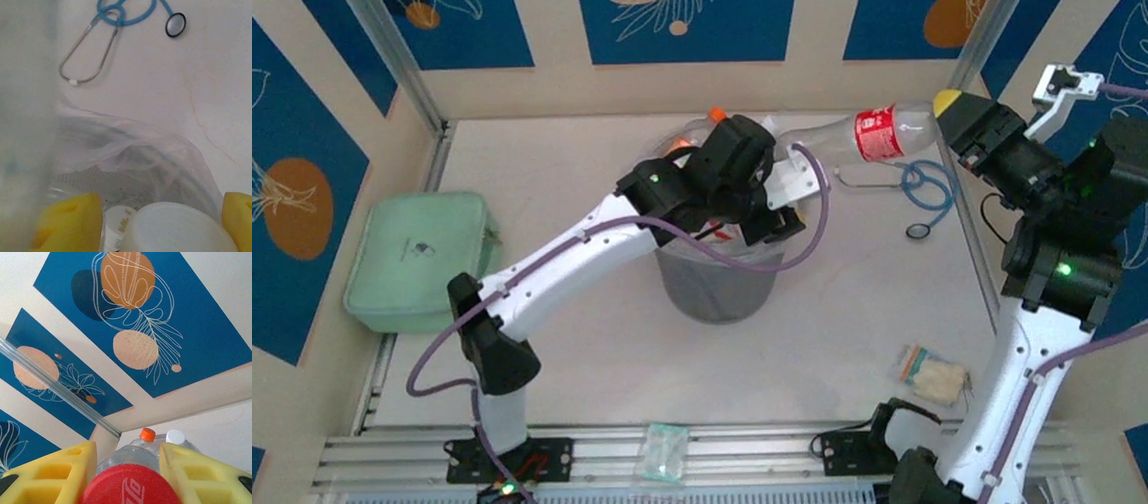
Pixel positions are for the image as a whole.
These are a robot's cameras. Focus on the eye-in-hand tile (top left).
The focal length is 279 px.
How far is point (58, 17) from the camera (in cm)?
60.8
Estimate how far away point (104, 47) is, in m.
0.538
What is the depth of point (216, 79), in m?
0.450
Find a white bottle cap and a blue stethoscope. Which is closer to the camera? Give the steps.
White bottle cap: pixel (178, 239), depth ≈ 7.6 cm
Blue stethoscope: pixel (122, 12), depth ≈ 55.3 cm
Compare the depths: 7.6 < 55.3
Closer to the camera: white bottle cap
